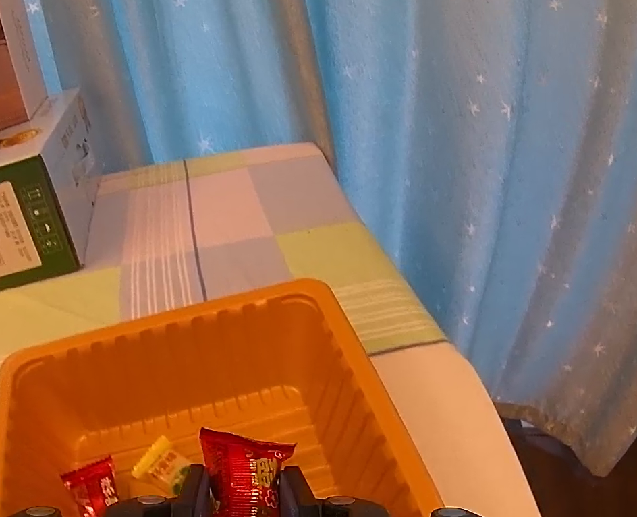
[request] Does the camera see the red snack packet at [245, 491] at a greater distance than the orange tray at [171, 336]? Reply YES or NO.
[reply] NO
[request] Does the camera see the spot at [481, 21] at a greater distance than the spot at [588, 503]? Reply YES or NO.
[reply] NO
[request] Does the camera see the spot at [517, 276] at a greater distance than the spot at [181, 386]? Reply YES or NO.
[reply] YES
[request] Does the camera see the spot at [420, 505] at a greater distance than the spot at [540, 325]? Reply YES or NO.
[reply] NO
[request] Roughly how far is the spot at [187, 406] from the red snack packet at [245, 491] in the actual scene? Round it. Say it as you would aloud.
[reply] twenty centimetres
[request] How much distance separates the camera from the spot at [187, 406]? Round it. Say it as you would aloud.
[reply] thirty-two centimetres
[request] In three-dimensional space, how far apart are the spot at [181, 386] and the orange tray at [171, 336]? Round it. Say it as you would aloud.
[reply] four centimetres
